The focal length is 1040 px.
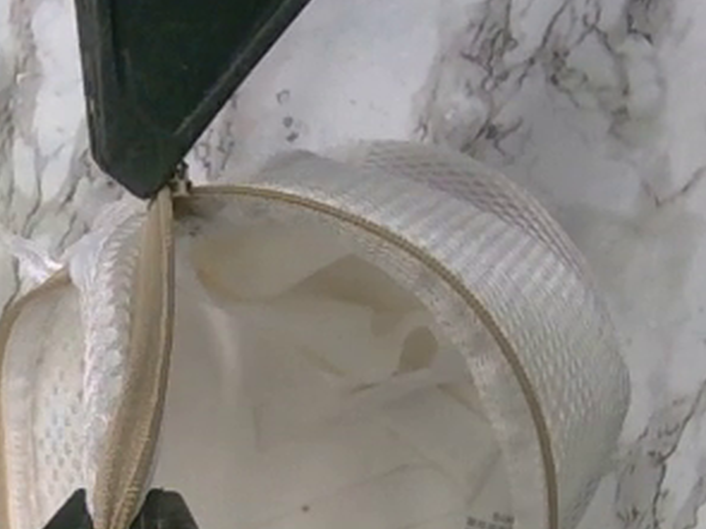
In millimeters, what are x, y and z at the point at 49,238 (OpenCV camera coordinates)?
(-132, -12, 442)

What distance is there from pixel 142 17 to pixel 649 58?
27.2cm

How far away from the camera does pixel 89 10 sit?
0.616 feet

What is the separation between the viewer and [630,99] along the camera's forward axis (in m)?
0.41

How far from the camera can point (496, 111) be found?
1.387 feet

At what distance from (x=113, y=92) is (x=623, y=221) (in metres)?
0.25

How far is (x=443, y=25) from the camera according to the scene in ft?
1.44

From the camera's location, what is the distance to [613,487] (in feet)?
1.21

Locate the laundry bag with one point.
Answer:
(520, 333)

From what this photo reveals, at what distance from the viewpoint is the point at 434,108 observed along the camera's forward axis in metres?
0.43

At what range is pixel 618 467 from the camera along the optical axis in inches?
14.56

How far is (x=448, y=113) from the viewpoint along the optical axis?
0.43 metres

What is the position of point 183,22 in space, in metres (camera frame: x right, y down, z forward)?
(-0.031, -0.044, 0.193)
